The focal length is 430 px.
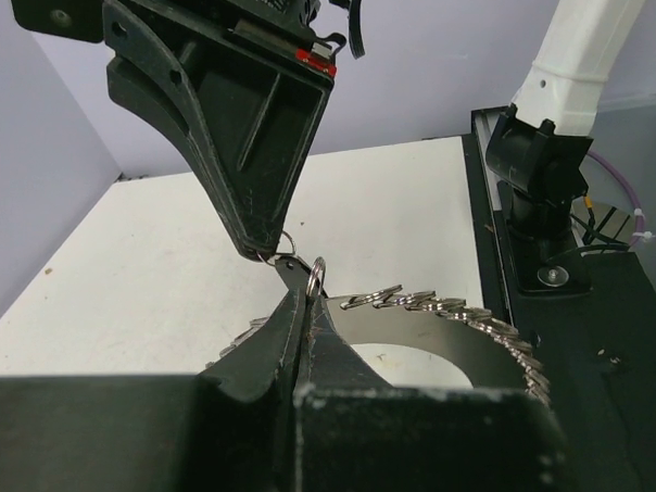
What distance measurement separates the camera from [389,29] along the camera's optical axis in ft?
2.193

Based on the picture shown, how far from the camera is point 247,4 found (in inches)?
7.10

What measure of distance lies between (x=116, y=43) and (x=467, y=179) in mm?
531

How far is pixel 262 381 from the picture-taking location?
73 mm

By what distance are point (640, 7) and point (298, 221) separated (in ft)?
1.460

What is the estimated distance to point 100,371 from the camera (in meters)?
0.513

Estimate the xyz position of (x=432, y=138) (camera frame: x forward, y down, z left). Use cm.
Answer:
(77.4, -19.3, -18.8)

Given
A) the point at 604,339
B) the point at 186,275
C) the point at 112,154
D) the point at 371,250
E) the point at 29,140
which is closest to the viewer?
the point at 604,339

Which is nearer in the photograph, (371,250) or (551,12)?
(371,250)

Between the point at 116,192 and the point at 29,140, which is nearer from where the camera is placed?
the point at 29,140

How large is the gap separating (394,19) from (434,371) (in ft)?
1.732

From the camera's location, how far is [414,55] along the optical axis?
27.19 inches

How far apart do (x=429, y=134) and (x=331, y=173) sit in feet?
0.675

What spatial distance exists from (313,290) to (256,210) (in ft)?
0.167

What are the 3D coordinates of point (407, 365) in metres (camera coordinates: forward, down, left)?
(0.428, 0.120, -0.080)

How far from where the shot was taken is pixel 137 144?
883mm

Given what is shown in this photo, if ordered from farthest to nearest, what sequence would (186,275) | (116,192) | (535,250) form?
1. (116,192)
2. (186,275)
3. (535,250)

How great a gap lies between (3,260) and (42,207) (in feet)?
0.382

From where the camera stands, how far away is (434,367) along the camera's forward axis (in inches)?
16.51

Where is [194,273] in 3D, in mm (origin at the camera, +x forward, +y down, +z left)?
(610, 39, 191)

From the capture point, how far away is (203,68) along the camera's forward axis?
0.593ft

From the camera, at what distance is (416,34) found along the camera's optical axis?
668 millimetres

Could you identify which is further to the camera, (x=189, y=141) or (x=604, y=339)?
(x=604, y=339)
